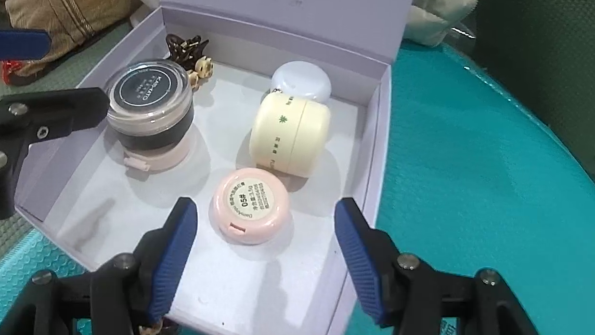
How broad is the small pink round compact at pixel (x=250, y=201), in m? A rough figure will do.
0.05

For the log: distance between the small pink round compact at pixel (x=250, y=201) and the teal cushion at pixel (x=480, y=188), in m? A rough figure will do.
0.22

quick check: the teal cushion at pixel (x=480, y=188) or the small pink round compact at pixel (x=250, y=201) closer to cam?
small pink round compact

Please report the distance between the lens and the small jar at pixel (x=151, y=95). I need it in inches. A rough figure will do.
7

